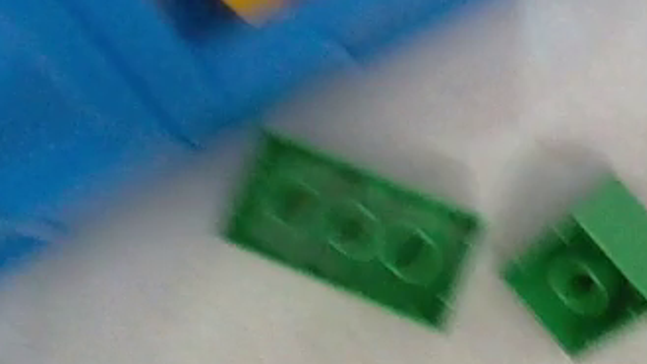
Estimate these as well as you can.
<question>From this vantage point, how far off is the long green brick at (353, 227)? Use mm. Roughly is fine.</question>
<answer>201</answer>
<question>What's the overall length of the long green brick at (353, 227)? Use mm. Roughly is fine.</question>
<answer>61</answer>
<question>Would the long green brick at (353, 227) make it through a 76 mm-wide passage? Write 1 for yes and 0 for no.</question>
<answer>1</answer>
